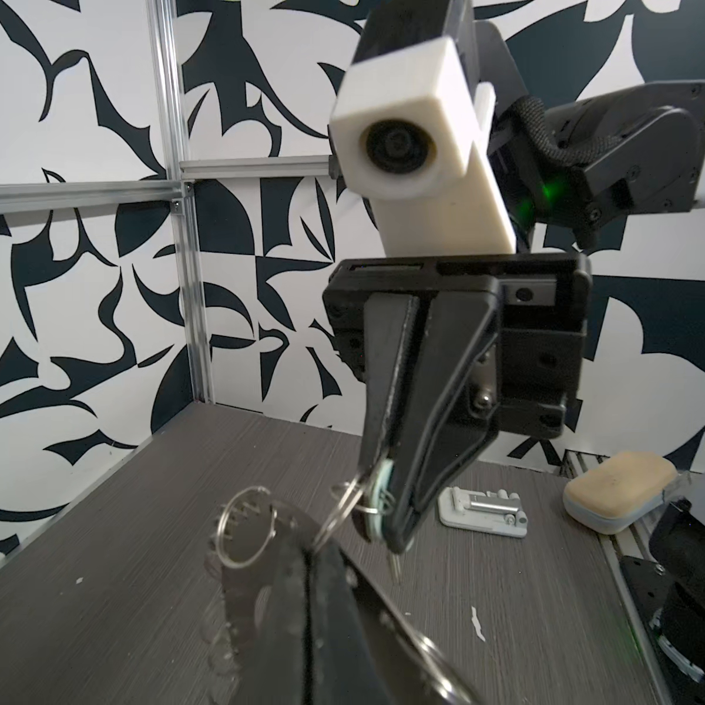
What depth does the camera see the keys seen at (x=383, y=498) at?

roughly 0.115m

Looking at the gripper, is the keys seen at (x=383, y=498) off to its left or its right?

right

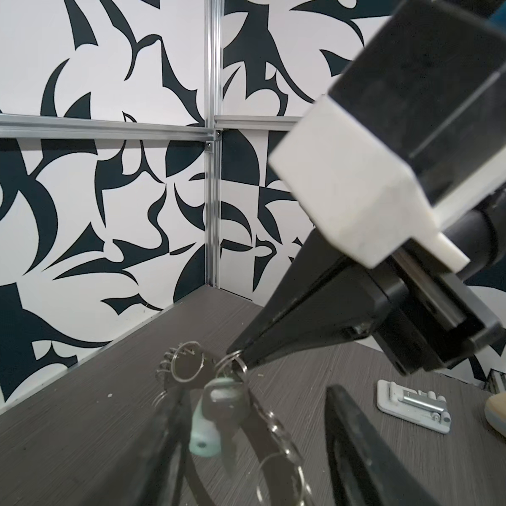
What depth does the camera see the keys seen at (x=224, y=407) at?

roughly 0.144m

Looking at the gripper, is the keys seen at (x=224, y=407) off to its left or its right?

left

